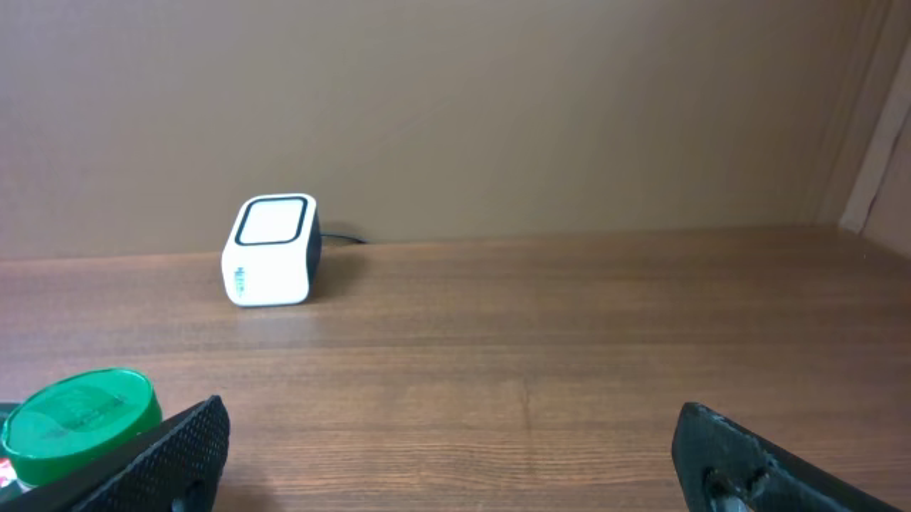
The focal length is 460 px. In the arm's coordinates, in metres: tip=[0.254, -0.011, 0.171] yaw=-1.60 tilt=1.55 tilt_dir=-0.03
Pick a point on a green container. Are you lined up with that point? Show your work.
Green container: at (90, 411)
Where the gripper would land if lowered straight down: below the picture
Offset right in the picture ≈ -0.200 m
Offset up in the picture ≈ 0.115 m
Picture right, in the arm's axes = (cos(yaw), sin(yaw)) = (cos(-1.60), sin(-1.60)) = (-0.029, -1.000)
Picture up, in the arm's axes = (-sin(yaw), cos(yaw)) = (1.000, -0.029)
Move = offset right × picture right + offset up × picture up = -0.200 × (-0.029, -1.000) + 0.115 × (1.000, -0.029) = (0.121, 0.197) m
New position = tip + move = (0.254, -0.011) + (0.121, 0.197) = (0.375, 0.186) m
Distance to move = √(0.121² + 0.197²) = 0.231 m
Lined up (within 0.02 m)? 0.231 ≥ 0.02, so no
